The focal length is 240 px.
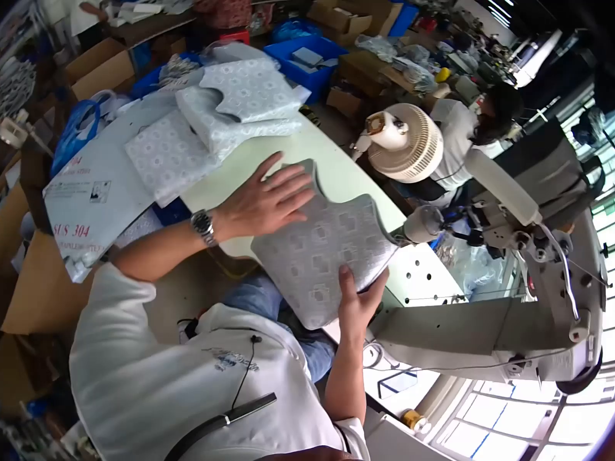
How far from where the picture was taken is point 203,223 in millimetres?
347

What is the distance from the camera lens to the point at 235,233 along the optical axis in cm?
36.4

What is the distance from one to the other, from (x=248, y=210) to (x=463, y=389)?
0.93 meters

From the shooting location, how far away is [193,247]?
0.35 m

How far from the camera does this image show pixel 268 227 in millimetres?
366

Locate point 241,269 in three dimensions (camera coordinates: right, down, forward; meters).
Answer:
(-0.305, 0.178, 1.059)

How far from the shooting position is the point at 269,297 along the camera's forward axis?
709mm

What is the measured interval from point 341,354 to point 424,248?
0.62m

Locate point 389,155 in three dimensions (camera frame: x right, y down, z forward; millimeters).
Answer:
(323, -295, 857)

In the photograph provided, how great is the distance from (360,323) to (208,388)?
0.27 metres

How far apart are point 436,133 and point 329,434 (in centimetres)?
98.4

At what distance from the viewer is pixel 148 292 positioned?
295mm

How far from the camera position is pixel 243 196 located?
0.36m

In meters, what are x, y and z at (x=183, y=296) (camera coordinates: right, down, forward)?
(-0.771, 0.414, 1.293)

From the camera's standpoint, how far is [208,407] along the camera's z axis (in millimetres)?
167

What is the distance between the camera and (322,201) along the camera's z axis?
1.479 feet
